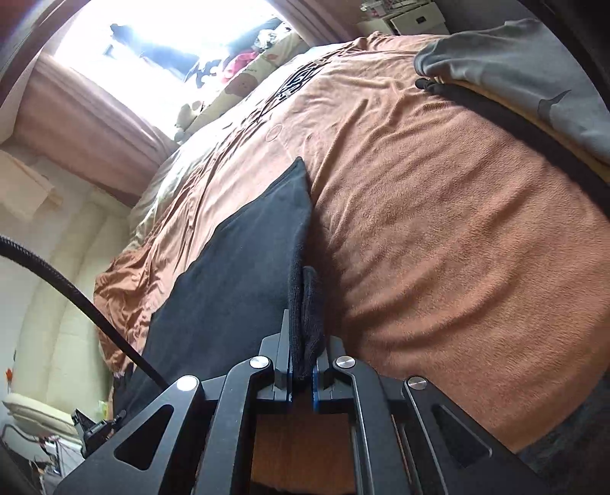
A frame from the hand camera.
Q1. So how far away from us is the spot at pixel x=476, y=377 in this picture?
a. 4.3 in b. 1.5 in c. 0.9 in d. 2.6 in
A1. a. 4.3 in

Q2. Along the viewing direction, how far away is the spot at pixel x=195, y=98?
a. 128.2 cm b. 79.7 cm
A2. a. 128.2 cm

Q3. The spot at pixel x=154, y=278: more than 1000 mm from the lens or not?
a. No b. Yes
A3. a. No

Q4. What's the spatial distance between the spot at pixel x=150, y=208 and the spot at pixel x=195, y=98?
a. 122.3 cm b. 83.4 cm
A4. b. 83.4 cm

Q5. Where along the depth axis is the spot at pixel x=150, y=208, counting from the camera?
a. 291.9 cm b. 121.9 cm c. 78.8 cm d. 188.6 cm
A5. b. 121.9 cm

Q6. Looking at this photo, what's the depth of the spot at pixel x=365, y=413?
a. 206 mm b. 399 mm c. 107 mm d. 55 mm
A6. d. 55 mm

